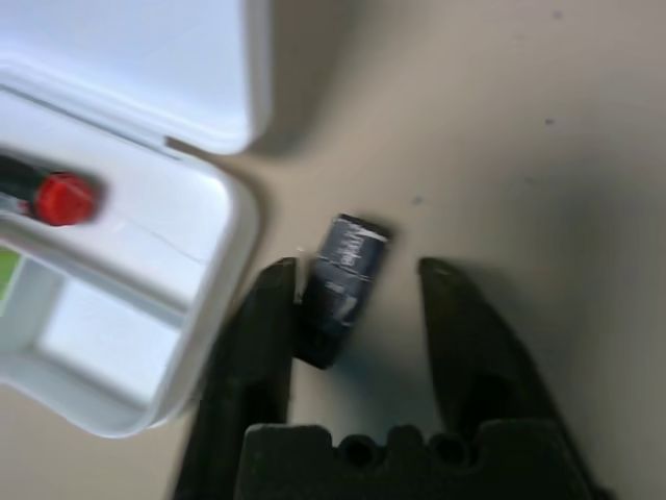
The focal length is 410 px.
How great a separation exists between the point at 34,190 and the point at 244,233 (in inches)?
2.71

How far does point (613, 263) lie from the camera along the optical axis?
0.111 metres

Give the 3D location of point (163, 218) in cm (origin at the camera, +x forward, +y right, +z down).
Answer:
(13.6, -5.3, -1.0)

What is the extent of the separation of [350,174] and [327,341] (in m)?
0.051

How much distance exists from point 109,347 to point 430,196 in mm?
114

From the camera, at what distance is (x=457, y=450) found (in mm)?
63

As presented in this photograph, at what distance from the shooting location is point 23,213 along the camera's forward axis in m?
0.132

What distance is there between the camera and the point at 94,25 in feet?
0.377

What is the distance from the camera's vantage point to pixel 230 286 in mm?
130

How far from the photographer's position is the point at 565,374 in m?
0.111

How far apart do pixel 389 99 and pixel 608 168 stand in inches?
2.55

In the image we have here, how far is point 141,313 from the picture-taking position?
132 millimetres

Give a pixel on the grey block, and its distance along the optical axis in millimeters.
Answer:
[343, 280], 113 millimeters

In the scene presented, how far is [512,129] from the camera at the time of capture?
0.391ft

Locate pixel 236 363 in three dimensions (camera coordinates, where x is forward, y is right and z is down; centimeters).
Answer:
(8.3, -1.8, 2.3)

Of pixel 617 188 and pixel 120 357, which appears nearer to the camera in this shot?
pixel 617 188

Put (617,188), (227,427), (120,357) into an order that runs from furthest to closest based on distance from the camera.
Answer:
(120,357) > (617,188) > (227,427)

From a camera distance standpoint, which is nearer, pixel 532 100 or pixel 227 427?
pixel 227 427
